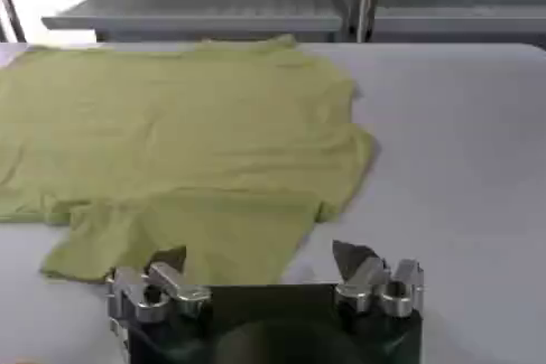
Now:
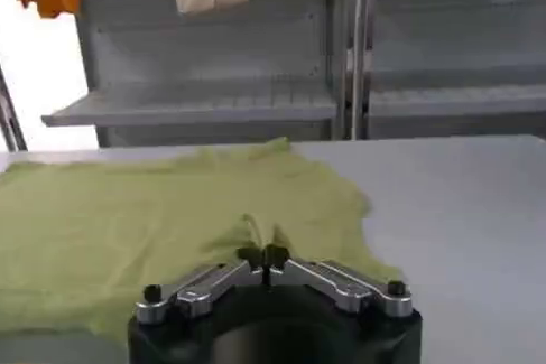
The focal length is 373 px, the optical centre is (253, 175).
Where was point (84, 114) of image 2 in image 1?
[85, 17]
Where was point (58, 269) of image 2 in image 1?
[81, 130]
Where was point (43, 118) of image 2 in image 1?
[43, 19]
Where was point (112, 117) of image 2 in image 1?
[113, 21]
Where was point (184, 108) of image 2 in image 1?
[187, 15]
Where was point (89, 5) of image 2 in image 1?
out of view
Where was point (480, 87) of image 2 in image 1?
[490, 7]
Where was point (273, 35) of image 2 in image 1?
out of view
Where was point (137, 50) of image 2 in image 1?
out of view
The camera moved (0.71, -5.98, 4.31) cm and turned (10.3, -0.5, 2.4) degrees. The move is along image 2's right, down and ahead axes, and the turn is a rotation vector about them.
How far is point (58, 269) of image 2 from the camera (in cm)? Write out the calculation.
Match in image 1: (81, 130)
Lens distortion: small
Without the rotation = (81, 130) rotated by (-10.3, 0.5, -2.4) degrees = (85, 204)
Parallax in y = 204 - 269 = -65 px
Pixels from centre = 204 - 175 = 29 px
Depth = (focal length * move down - pixels from centre * move ahead) / parallax = (373 * (-5.98) - 29 * 4.31) / (-65) = (-2230.54 - 124.99) / (-65) = -2355.53 / (-65) = 36.2 cm
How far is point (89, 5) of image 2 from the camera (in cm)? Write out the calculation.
Match in image 1: out of view, so can't triangulate
Estimated depth: about 135.1 cm
